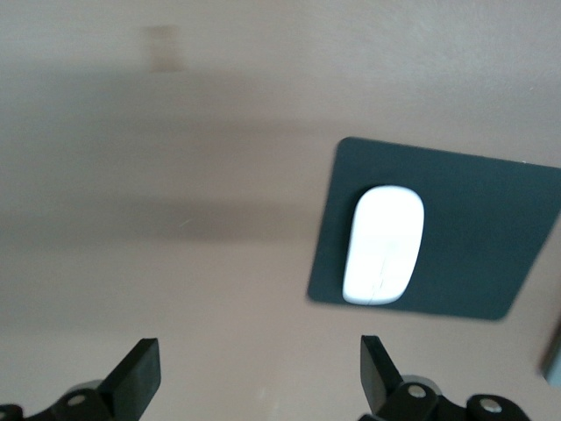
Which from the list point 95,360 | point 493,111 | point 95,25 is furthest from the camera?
point 95,360

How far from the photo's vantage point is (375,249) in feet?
0.938

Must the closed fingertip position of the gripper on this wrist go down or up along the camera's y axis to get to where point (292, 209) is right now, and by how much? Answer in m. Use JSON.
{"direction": "up", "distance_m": 0.067}

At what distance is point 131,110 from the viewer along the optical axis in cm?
25.8

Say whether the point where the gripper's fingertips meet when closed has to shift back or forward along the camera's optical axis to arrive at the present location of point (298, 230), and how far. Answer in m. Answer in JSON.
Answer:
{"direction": "forward", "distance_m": 0.138}

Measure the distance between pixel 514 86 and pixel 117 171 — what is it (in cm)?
32.0

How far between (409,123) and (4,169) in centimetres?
32.9

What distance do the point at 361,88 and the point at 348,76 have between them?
0.013m

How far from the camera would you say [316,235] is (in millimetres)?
304

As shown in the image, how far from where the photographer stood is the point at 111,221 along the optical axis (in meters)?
0.295

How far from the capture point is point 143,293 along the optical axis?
32.5 centimetres

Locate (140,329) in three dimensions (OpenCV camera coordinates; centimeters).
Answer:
(-14.5, 11.7, 34.3)

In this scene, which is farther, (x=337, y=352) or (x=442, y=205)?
(x=337, y=352)

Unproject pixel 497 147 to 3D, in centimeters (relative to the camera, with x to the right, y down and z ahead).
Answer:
(17.5, -5.4, 27.5)

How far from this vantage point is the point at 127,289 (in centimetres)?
32.4

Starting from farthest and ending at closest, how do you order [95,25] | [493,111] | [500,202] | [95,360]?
[95,360] > [500,202] > [493,111] > [95,25]

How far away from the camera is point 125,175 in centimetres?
27.9

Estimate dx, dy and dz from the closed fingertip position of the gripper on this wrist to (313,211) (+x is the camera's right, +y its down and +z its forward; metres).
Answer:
(0.036, -0.064, 0.131)

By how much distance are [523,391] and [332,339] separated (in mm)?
240

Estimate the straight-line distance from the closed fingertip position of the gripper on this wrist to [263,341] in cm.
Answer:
20.1

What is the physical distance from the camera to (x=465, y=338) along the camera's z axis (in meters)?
0.356

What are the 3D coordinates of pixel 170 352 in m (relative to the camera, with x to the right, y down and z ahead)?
(-0.119, 0.145, 0.355)

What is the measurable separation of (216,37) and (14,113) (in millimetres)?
166

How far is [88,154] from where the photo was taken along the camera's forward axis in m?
0.271

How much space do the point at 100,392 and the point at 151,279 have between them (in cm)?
21.8

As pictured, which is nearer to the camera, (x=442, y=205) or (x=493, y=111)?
(x=493, y=111)

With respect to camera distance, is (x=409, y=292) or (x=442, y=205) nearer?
(x=442, y=205)
